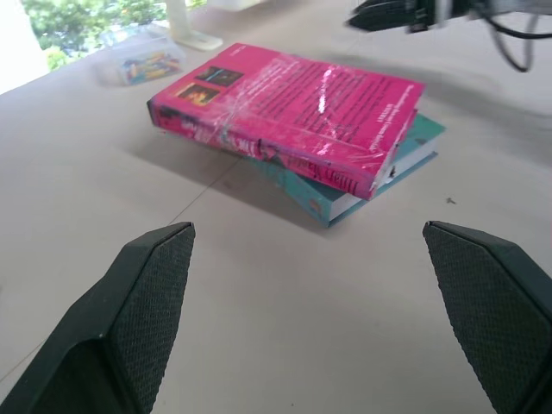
<question>Estimate depth: the spot at (x=428, y=140). Measure in centimetres. Number only.</question>
<answer>31.9</answer>
<question>Say the depth of the spot at (x=98, y=92). Measure in centimetres. Number only.</question>
<answer>46.2</answer>
<question>Looking at this photo, what's the depth of the spot at (x=34, y=61) in centimetres? Number only.</question>
<answer>76.2</answer>
<question>Which is farther from the spot the photo was taken from, the spot at (x=287, y=252) or the spot at (x=390, y=172)?</question>
<answer>spot at (x=390, y=172)</answer>
